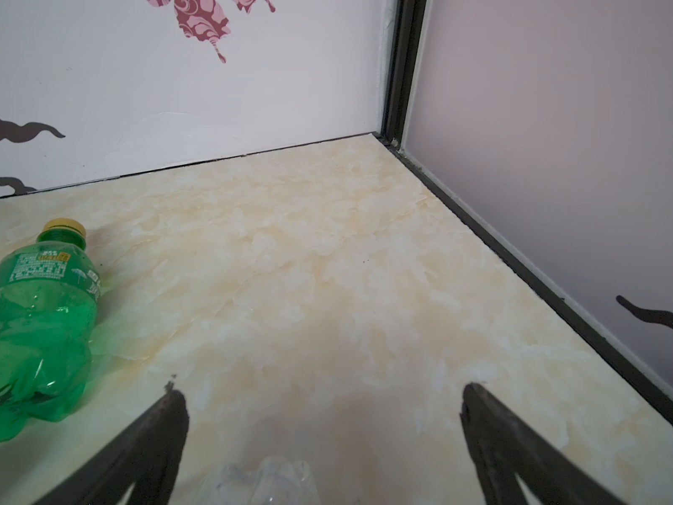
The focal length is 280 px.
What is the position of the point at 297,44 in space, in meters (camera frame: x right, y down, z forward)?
(-0.058, -0.284, 0.397)

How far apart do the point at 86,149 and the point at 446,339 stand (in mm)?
499

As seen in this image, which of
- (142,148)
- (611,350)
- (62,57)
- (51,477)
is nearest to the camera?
(51,477)

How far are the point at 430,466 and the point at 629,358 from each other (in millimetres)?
224

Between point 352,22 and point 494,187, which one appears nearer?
point 494,187

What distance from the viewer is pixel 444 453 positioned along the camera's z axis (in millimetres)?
175

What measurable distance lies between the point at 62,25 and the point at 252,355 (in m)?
0.414

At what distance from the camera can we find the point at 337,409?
188 millimetres

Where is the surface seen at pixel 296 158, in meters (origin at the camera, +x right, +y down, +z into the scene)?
(-0.059, -0.129, 0.406)

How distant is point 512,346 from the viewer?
0.724 feet

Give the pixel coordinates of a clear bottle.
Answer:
(264, 481)

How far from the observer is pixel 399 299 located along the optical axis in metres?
0.246

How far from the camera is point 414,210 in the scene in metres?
0.328

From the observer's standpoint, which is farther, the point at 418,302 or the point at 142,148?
the point at 142,148

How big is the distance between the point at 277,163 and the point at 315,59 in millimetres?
164

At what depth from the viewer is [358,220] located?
1.037 ft

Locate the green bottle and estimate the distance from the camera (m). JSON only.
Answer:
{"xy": [31, 333], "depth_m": 0.162}

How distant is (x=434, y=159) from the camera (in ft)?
1.441

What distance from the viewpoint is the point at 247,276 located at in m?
0.259
